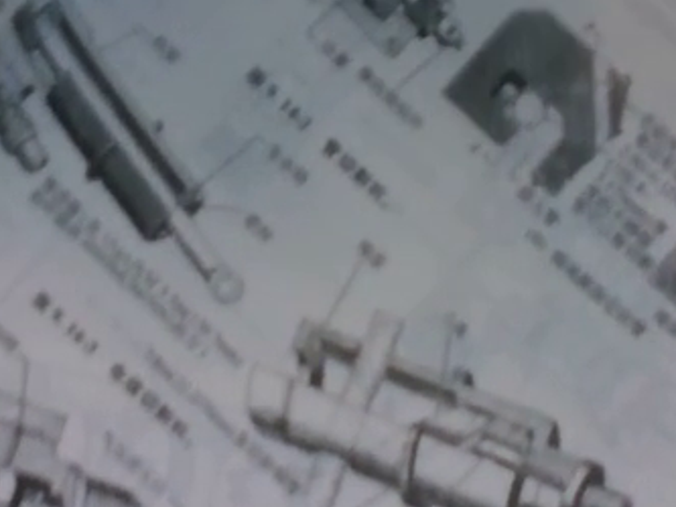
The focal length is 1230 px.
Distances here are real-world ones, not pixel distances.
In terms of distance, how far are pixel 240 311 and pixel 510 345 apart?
0.043 meters

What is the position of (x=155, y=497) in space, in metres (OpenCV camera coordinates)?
(-0.029, 0.039, 0.193)

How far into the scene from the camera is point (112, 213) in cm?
20.0

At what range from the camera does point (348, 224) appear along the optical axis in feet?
0.639

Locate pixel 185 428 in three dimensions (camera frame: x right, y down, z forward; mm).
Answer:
(-24, 28, 193)

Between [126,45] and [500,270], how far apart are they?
7.2 centimetres

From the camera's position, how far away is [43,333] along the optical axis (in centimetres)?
19.9

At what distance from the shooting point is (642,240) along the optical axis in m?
0.191

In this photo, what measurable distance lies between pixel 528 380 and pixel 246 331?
45 millimetres

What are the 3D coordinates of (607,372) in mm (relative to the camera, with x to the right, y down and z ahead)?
(42, 18, 189)

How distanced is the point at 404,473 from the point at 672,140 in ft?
0.218

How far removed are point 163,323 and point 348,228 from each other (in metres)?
0.033

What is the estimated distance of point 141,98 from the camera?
8.01 inches

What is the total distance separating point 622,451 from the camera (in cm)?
18.7

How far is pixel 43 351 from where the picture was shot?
0.198 metres

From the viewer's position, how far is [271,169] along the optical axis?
198 millimetres

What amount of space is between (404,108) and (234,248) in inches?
1.38

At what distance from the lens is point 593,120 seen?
0.194m
